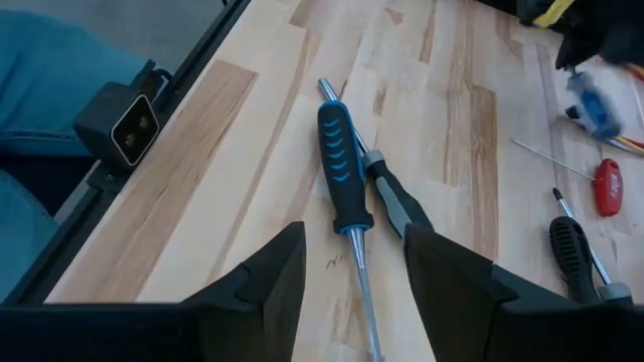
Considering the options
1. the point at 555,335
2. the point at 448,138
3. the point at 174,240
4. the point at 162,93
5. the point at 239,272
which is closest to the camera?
the point at 555,335

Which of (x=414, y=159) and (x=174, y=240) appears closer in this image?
(x=174, y=240)

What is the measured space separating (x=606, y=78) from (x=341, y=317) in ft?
1.71

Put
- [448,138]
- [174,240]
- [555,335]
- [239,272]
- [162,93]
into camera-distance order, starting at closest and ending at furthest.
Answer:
1. [555,335]
2. [239,272]
3. [174,240]
4. [162,93]
5. [448,138]

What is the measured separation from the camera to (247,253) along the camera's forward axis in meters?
0.24

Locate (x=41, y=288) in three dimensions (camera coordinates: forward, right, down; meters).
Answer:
(0.205, -0.182, 0.067)

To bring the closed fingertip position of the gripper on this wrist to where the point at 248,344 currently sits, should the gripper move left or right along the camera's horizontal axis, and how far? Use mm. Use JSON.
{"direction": "left", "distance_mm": 23}

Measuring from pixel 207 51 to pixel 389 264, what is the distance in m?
0.27

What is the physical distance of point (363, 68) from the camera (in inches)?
14.38

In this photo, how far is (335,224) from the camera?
25.2cm

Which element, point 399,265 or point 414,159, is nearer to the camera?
point 399,265

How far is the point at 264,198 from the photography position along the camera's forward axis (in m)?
0.27

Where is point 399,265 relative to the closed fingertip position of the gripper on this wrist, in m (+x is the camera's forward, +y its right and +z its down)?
(0.156, 0.050, 0.050)

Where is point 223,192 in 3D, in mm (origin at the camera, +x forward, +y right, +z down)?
(262, -82, 8)

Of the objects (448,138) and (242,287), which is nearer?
(242,287)

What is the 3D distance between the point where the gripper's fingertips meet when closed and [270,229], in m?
0.16

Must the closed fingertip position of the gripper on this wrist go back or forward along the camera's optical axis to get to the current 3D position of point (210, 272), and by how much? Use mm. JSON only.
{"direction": "forward", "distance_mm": 123}

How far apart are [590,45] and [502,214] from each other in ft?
0.69

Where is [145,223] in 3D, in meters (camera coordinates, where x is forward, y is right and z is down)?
(0.237, -0.133, 0.030)

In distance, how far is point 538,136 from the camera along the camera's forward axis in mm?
377

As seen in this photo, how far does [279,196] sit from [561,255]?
10.11 inches

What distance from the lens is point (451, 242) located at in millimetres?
86

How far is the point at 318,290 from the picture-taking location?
24.2cm

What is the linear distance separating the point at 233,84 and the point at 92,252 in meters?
0.19

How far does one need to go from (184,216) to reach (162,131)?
0.08 metres

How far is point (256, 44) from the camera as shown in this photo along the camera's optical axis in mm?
347

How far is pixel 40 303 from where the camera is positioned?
20.1 centimetres
